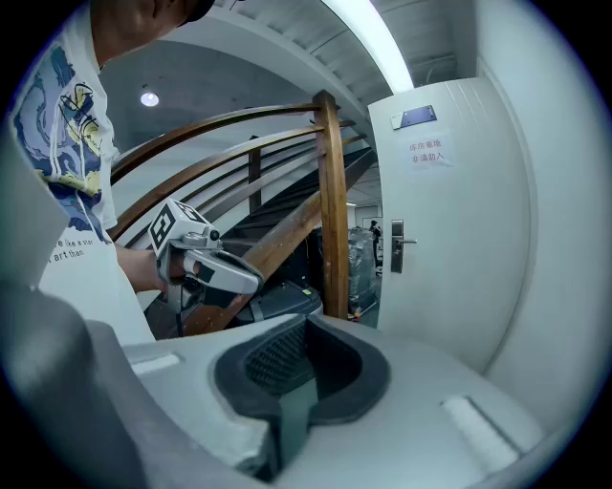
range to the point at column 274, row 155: 2.10 m.
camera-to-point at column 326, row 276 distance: 1.11 m.
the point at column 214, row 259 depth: 0.17 m.
